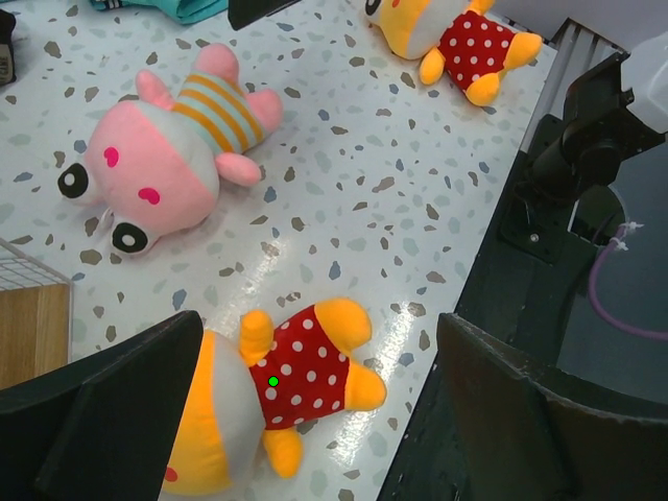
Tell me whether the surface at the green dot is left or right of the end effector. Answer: left
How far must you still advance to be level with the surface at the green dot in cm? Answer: 4.5 cm
